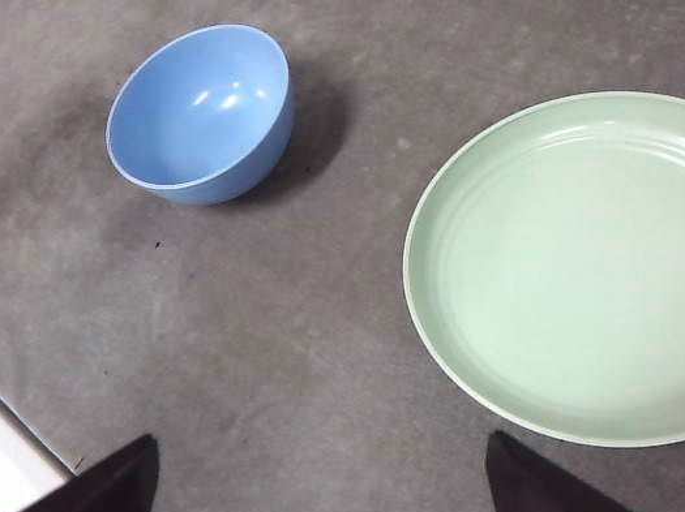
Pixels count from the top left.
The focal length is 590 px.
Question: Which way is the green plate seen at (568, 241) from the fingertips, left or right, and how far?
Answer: Around 13.8 cm right.

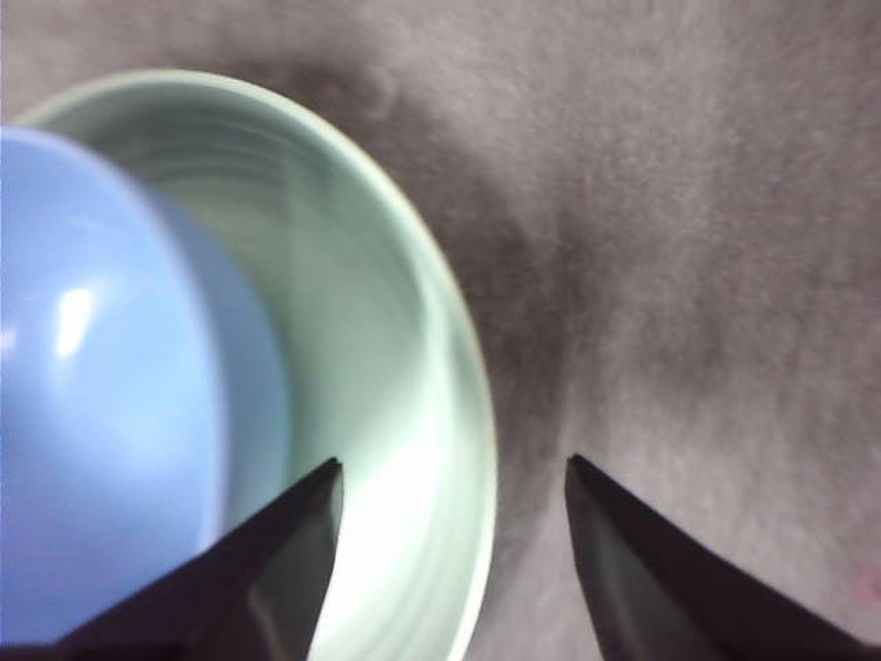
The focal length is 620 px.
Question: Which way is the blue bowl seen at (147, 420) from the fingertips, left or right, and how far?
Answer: Around 9.8 cm left.

